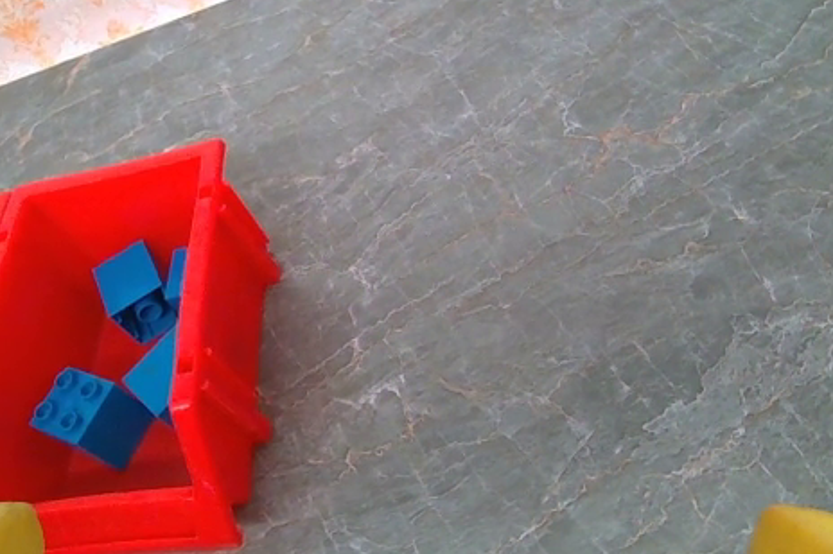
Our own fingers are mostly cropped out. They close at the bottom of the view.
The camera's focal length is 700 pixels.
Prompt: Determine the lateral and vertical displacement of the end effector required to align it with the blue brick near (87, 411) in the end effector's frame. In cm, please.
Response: 14.1 cm to the left; 12.3 cm down

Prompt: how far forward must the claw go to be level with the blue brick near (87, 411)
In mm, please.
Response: 192 mm

